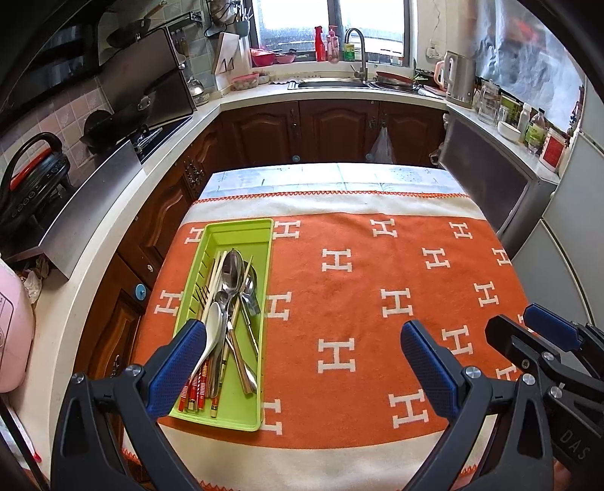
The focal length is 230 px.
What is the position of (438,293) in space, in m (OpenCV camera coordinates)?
(0.210, 0.056, 0.306)

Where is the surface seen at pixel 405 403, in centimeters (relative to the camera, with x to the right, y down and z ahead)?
(12.5, 17.6, 21.6)

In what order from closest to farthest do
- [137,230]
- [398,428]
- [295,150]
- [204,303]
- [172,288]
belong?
[398,428], [204,303], [172,288], [137,230], [295,150]

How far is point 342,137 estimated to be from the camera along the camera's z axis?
0.983 m

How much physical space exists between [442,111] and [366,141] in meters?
0.447

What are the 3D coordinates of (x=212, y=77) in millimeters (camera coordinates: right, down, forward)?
(-444, -900, 848)

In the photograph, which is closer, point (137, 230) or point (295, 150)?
point (137, 230)

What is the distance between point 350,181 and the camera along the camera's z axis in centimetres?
50.6

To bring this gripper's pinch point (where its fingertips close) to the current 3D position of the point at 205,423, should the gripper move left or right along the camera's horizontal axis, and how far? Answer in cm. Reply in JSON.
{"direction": "left", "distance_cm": 9.9}

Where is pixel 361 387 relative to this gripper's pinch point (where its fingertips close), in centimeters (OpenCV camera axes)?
(7.3, 12.1, 10.8)

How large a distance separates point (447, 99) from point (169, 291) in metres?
1.414

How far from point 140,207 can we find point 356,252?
46.8cm

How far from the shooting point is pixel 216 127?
2.794ft

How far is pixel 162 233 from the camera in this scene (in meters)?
0.532

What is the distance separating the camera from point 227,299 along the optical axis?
30.5 cm

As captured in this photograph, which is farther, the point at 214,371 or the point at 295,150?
the point at 295,150

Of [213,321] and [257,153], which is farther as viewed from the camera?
[257,153]

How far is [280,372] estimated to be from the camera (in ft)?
0.848

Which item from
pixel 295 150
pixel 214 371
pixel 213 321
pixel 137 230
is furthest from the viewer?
pixel 295 150

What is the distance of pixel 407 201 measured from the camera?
0.441 m

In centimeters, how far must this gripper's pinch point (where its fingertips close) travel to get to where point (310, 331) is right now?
17.3

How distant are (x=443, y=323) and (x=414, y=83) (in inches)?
50.03

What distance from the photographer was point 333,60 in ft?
3.478

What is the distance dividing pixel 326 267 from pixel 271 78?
4.573ft

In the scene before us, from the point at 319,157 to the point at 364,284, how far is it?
2.977 ft

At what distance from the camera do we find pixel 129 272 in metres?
0.393

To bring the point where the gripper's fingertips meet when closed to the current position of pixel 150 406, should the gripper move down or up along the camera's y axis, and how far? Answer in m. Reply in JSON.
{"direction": "down", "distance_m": 0.017}
